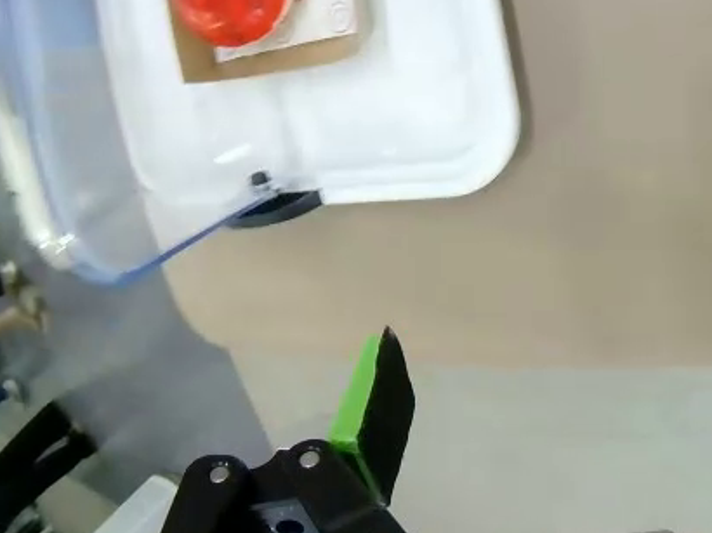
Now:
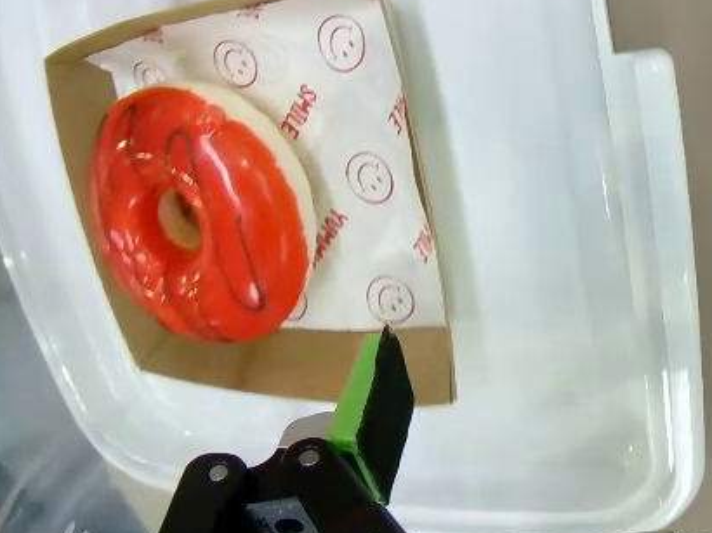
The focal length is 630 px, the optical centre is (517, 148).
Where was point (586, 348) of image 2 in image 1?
[449, 39]
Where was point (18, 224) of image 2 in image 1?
[117, 17]
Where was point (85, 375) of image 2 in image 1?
[147, 125]
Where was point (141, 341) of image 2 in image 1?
[189, 62]
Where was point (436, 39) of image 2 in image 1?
out of view
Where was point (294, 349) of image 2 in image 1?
[280, 55]
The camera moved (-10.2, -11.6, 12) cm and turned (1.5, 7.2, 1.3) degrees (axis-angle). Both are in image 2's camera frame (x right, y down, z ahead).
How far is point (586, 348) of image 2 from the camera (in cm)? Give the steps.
Same point in image 1: (449, 39)
Lens distortion: too large to triangulate
Estimated depth ≈ 20.6 cm
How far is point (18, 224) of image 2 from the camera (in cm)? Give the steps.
Same point in image 1: (117, 17)
Lens distortion: too large to triangulate
Estimated depth ≈ 23.4 cm
